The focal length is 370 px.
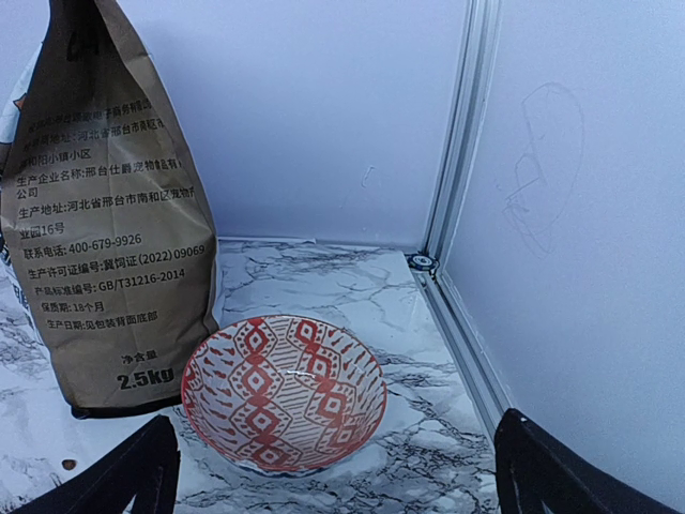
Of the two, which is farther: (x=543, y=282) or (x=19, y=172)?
(x=543, y=282)

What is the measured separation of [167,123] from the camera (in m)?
0.159

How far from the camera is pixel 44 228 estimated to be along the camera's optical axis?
15.1 cm

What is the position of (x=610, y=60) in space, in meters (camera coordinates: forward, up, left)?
(0.200, 0.148, -0.212)

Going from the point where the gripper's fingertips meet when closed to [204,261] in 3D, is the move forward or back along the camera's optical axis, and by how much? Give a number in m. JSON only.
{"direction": "forward", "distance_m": 0.104}

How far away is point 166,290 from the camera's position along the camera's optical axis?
0.189 m

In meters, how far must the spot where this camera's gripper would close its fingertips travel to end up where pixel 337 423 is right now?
0.146

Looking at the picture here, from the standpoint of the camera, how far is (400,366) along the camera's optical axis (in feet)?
0.969

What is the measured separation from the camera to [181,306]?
0.199 meters

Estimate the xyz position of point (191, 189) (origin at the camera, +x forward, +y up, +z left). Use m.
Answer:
(0.186, 0.035, 0.076)

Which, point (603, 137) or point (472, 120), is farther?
point (472, 120)

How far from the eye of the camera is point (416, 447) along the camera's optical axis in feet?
0.741

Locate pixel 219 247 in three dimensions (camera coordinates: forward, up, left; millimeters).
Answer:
(439, 8, 140)

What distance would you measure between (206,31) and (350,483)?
1.533 ft

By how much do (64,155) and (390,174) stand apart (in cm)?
38.8

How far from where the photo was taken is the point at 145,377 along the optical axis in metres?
0.203

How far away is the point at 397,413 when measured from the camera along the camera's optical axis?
25.1 cm

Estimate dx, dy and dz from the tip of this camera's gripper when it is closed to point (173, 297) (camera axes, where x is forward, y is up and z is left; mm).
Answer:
(99, 28, 91)

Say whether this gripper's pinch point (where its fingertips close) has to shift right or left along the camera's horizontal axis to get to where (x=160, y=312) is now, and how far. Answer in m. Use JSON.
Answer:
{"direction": "left", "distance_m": 0.099}

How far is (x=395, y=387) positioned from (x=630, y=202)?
22.5cm

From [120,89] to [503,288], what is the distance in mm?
373

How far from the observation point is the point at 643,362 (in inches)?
6.88

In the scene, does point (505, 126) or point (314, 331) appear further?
point (505, 126)

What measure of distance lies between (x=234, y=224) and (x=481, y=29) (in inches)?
16.10

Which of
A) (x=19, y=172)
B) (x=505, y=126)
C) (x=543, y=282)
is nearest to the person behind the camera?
(x=19, y=172)

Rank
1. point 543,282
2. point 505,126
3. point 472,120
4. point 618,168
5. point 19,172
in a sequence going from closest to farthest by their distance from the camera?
point 19,172, point 618,168, point 543,282, point 505,126, point 472,120

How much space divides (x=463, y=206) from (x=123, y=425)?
0.440m
